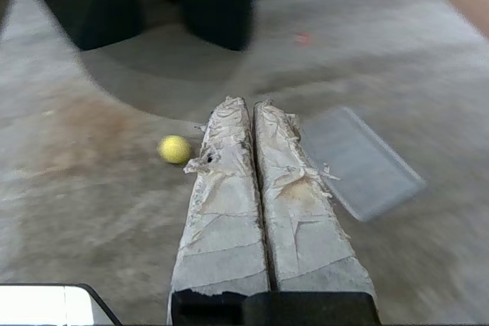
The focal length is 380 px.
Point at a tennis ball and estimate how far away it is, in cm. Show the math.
Pixel: (174, 148)
Opposite edges: (158, 149), (191, 149)
Apparent span = 191 - 158 = 33 px
Physical span ≈ 7.8 cm
Depth = focal length × physical span / apparent span = 380 × 7.8 / 33 = 89.8 cm
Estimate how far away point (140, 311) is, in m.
0.72
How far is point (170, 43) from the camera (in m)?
1.22
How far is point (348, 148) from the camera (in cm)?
90.3
